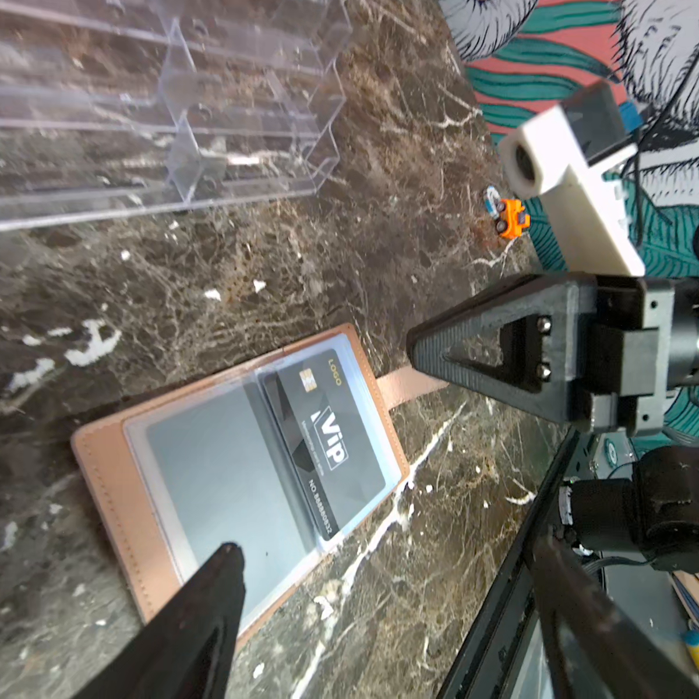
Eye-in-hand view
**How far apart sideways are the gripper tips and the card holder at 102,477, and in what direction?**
For the card holder at 102,477: 101 mm left.

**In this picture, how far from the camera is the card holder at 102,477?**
The card holder at 102,477 sits about 139 mm away.

